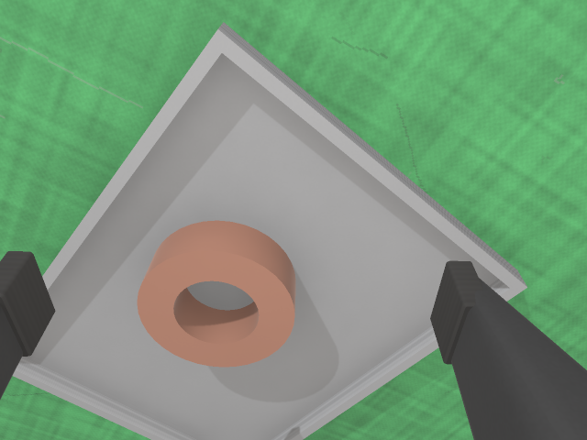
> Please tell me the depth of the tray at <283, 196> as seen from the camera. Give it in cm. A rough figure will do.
Approximately 17 cm.
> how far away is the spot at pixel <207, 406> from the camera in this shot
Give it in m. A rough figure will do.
Roughly 0.24 m from the viewpoint.
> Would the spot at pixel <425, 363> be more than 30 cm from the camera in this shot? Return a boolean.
false
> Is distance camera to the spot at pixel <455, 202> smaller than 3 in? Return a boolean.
false
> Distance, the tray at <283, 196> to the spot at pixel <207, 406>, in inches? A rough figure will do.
About 5 in, straight-line.
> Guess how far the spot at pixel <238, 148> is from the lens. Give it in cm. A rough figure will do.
It's roughly 16 cm from the lens.
